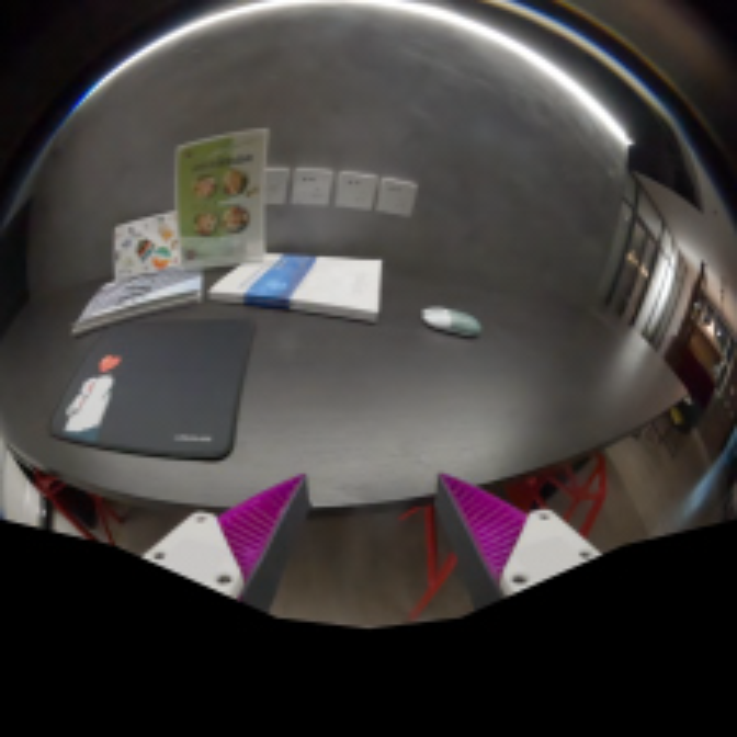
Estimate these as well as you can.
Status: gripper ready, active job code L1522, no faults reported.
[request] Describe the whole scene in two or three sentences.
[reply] A dark table with a rounded edge stands against a grey wall, with a mouse pad, a computer mouse, some flat book-like or box-like items and a green printed sign on it. Four small pale squares are in a row on the wall, and red metal legs or frames show below the table. Two gripper fingers with purple ridged inner faces reach in from the bottom.
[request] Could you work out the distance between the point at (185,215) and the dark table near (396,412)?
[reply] 59.3 cm
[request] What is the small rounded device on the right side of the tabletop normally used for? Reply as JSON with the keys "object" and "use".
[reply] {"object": "computer mouse", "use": "moving the pointer and clicking on a computer"}
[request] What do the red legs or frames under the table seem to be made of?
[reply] Painted metal, by the look of it
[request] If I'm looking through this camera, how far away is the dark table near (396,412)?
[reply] 31.4 cm
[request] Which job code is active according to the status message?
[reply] L1522
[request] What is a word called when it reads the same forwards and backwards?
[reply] It is called a palindrome.
